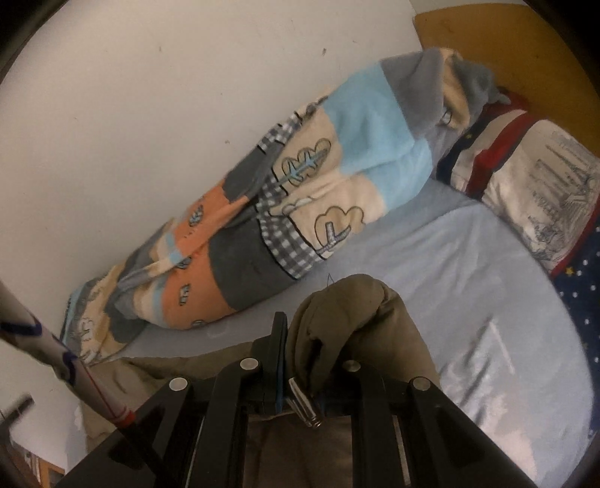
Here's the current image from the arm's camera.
Question: How much distance separates the camera from the spot at (100, 243)?
A) 31.5 inches
B) 14.6 inches
Answer: A) 31.5 inches

Question: Find the distance between the spot at (234, 390) and the camera.
A) 2.5 inches
B) 1.4 inches
C) 0.7 inches
D) 0.4 inches
Answer: A) 2.5 inches

Question: Which is the closer of the two, the spot at (479, 238) or the spot at (188, 296)?
A) the spot at (479, 238)
B) the spot at (188, 296)
Answer: A) the spot at (479, 238)

Question: Which one's nearer, the spot at (375, 202) or the spot at (479, 315)?
A) the spot at (375, 202)
B) the spot at (479, 315)
Answer: B) the spot at (479, 315)

Question: Depth to the spot at (401, 427), please.
A) 0.6 inches
B) 2.4 inches
C) 1.5 inches
D) 0.9 inches
Answer: B) 2.4 inches

Question: Distance from the spot at (100, 243) to the spot at (479, 238)?
A) 94.6 inches
B) 51.7 inches
Answer: B) 51.7 inches

